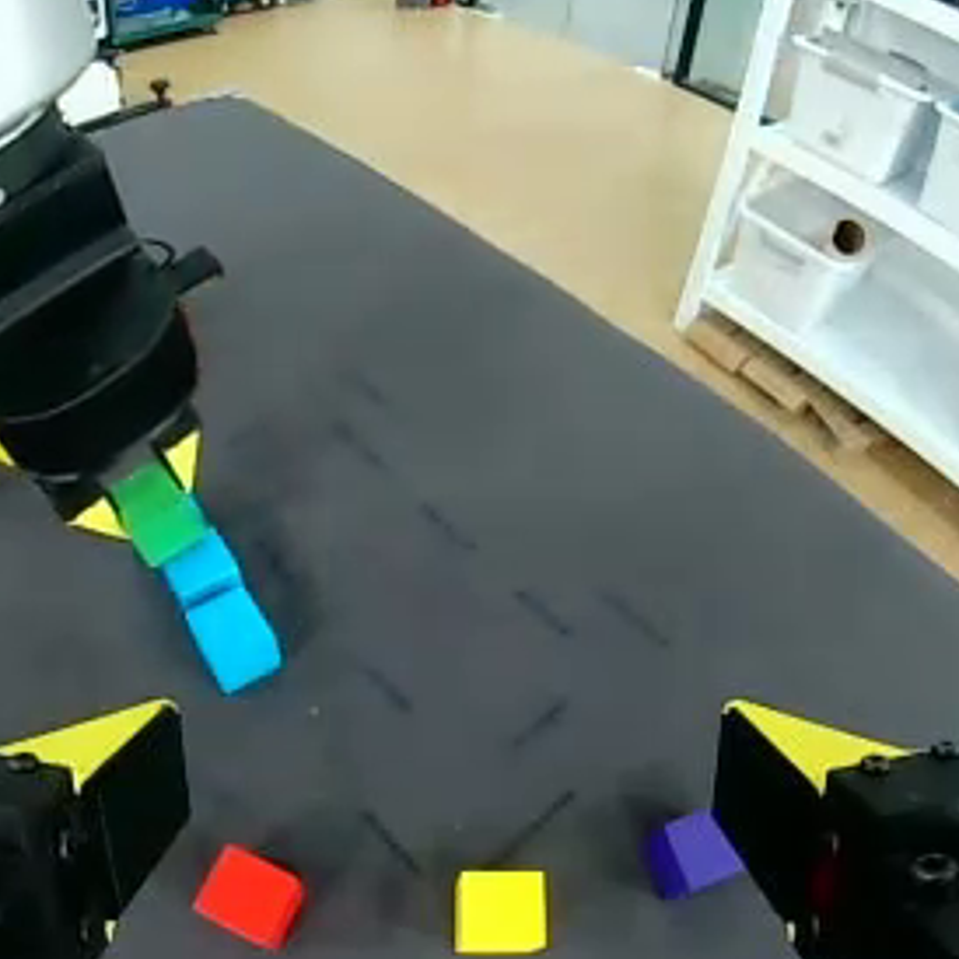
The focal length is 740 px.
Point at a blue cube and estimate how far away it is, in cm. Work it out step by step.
Pixel: (232, 635)
Opposite edges: (213, 595), (256, 680)
Size in pixels = √((256 - 213)² + (680 - 595)²) = 95 px
True size ≈ 4.1 cm
Distance = focal length · true size / size in pixels = 740 · 4.1 / 95 = 31.9 cm
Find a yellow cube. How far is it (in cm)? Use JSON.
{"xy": [498, 901], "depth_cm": 23.3}
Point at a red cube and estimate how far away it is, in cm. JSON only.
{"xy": [250, 897], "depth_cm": 22.3}
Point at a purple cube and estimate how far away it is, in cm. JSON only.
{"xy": [691, 855], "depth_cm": 24.8}
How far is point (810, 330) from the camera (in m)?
1.50
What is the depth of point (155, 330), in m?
0.18
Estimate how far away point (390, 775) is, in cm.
29.2
